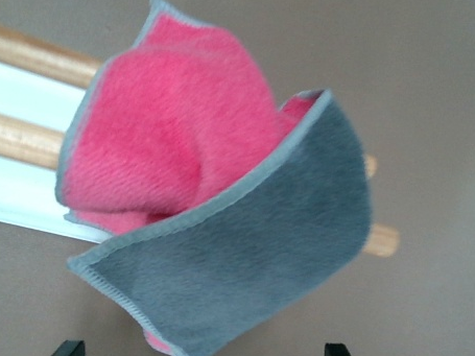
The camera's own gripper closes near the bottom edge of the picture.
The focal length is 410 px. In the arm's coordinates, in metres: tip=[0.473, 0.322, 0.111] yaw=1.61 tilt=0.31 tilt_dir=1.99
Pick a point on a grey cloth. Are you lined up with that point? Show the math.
Grey cloth: pixel (206, 273)
Where the gripper would land: (195, 334)
Gap right in the picture ~ 0.000 m
Gap up in the picture ~ 0.032 m
Picture right, in the arm's axes = (cos(yaw), sin(yaw)) = (cos(1.61), sin(1.61)) = (-0.039, 0.999)
Picture up, in the arm's axes = (-sin(yaw), cos(yaw)) = (-0.999, -0.039)
Move = gap right * picture right + gap up * picture up = 0.000 * (-0.039, 0.999) + 0.032 * (-0.999, -0.039) = (-0.032, -0.001) m
New position = tip + move = (0.473, 0.322) + (-0.032, -0.001) = (0.441, 0.321) m
Distance to move = sqrt((-0.032)**2 + (-0.001)**2) = 0.032 m
Lined up (within 0.02 m)? 0.032 >= 0.02, so no
